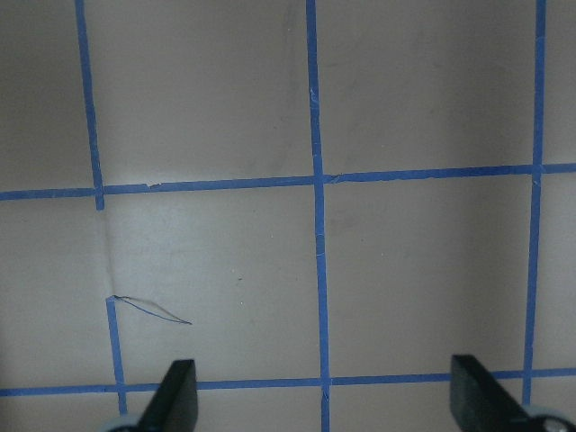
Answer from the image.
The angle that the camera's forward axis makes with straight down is 9°.
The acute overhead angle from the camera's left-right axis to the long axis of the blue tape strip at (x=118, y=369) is 87°.
